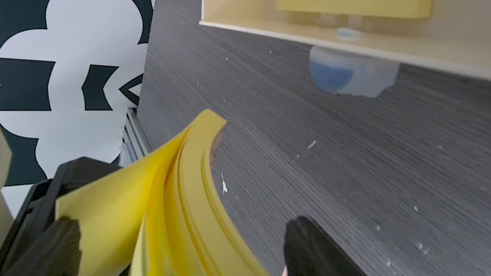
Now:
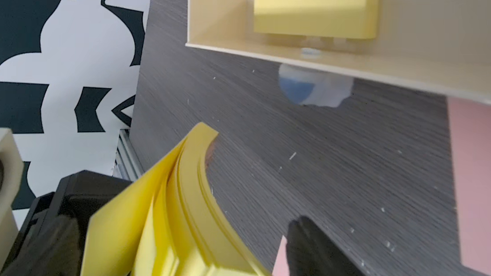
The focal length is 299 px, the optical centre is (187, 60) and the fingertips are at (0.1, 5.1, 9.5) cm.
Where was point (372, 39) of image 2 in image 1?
[424, 19]
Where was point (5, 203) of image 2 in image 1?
out of view
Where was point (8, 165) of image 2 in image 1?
out of view
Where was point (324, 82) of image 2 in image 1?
[366, 69]
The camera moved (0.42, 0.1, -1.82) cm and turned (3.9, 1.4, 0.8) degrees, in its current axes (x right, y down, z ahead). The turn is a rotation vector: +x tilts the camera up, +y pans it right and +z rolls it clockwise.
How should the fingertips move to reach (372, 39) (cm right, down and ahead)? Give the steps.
Same point in image 1: (424, 19)
Lens distortion: small
Corrected for the turn = (424, 19) rotated by (-3.9, -1.4, -0.8) degrees = (410, 37)
Parallax in x = 410 - 372 = 38 px
Pixels from centre = 410 - 187 = 223 px
Depth = (focal length × move right - pixels from centre × move ahead) / parallax = (299 × 0.42 - 223 × (-1.82)) / 38 = (125.58 - (-405.86)) / 38 = 531.44 / 38 = 14.0 cm
Right of the camera = (x - centre x) × depth / focal length = (372 - 187) × 14.0 / 299 = 8.7 cm
Down from the camera = (y - centre y) × depth / focal length = (39 - 60) × 14.0 / 299 = -1.0 cm
From the fingertips = (right, down, depth) - fingertips = (8.7, -1.0, 14.0) - (0.1, 5.1, 9.5) = (8.6, -6.1, 4.5) cm
Between the fingers? no
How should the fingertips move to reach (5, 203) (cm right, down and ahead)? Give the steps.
Same point in image 1: out of view, so can't triangulate
Depth ≈ 13.5 cm
Right of the camera ≈ -8.2 cm
Down from the camera ≈ 6.1 cm
From the fingertips = (right, down, depth) - fingertips = (-8.2, 6.1, 13.5) - (0.1, 5.1, 9.5) = (-8.3, 1.0, 4.0) cm
Between the fingers? no
